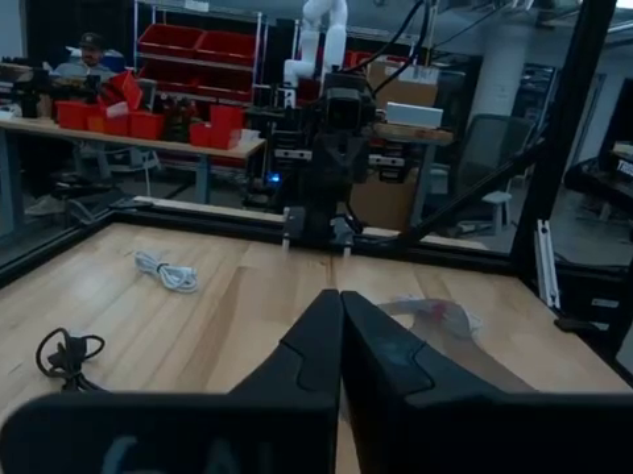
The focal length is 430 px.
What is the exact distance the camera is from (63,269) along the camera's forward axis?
0.553m

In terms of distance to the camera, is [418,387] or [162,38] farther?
[162,38]

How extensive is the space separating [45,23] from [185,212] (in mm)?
4723

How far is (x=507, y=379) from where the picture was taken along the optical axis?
0.451 metres

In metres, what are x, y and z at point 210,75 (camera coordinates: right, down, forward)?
(-0.951, -1.445, 3.797)

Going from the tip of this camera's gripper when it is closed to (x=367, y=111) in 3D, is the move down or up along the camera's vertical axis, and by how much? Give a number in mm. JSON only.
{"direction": "up", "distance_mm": 189}

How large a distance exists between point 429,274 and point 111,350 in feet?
1.645

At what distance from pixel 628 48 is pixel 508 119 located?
3388 mm

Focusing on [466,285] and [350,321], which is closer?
[350,321]

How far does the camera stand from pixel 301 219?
2.543 feet

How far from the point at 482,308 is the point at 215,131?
5.964 feet

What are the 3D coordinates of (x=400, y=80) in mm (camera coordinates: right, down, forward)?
(478, -894, 2457)

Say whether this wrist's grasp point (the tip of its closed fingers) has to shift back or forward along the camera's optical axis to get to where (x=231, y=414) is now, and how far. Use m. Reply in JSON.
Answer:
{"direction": "back", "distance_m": 0.075}

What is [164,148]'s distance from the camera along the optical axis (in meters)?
2.071

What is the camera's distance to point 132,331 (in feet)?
1.441

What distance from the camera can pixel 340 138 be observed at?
56.5cm

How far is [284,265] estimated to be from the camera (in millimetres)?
668

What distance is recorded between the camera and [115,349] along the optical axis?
405 mm

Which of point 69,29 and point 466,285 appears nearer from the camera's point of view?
point 466,285

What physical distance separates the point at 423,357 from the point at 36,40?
5.449 m

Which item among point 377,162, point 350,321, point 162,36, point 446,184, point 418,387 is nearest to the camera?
point 418,387

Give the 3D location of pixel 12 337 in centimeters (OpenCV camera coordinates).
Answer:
(-29.1, 9.6, 39.7)

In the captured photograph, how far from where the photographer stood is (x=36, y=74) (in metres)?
2.342

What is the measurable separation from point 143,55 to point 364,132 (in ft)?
12.565

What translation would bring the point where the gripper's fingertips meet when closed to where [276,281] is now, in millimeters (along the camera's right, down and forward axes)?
(-65, 43, 501)

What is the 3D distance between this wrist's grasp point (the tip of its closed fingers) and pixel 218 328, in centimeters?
38.7

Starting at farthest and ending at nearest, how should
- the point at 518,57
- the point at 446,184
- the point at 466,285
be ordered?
the point at 518,57, the point at 446,184, the point at 466,285
